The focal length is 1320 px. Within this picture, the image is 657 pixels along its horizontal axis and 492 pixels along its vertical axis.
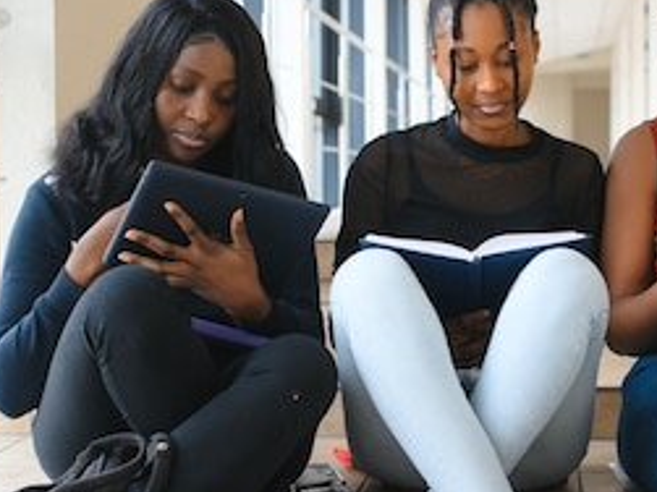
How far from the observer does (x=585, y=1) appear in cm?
1501

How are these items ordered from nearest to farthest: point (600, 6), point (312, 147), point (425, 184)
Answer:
point (425, 184) → point (312, 147) → point (600, 6)

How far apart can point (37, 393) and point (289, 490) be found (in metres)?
0.37

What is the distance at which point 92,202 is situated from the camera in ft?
6.26

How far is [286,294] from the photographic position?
1906mm

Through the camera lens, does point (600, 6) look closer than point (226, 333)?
No

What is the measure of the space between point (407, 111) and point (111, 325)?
1018 centimetres

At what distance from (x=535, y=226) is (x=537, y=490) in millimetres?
436

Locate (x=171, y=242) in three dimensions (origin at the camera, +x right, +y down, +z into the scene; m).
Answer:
(-0.21, 0.00, 1.76)

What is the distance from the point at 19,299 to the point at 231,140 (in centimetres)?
38

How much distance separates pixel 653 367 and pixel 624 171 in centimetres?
30

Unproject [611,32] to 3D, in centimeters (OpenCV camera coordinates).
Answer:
(408, -308, 1879)

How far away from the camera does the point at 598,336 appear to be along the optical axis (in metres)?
1.80

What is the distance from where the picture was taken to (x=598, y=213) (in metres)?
1.99

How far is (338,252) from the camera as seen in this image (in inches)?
79.9

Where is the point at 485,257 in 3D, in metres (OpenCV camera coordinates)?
(0.23, 0.02, 1.91)

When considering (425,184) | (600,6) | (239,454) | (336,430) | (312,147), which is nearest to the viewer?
(239,454)

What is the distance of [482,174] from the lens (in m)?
1.99

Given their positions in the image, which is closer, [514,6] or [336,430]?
[514,6]

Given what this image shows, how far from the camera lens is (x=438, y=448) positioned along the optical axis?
5.57 ft

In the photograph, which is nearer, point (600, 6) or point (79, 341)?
point (79, 341)

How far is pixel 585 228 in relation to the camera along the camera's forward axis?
1980mm

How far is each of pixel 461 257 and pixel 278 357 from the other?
12.9 inches
